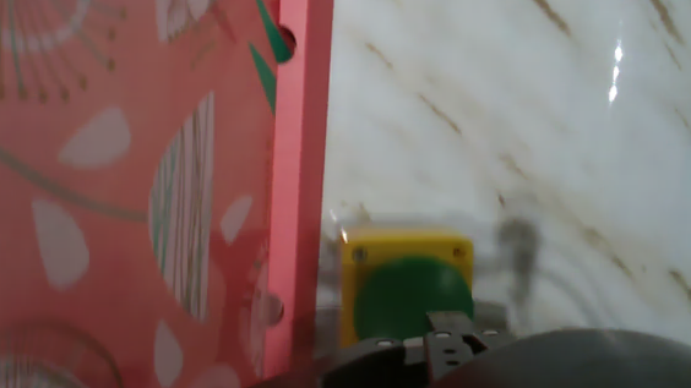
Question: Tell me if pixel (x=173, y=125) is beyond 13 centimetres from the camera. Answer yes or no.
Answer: Yes

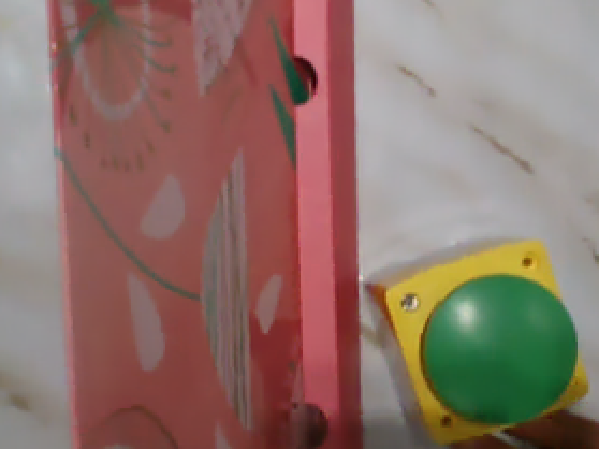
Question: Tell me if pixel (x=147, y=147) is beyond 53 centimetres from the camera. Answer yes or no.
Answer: No

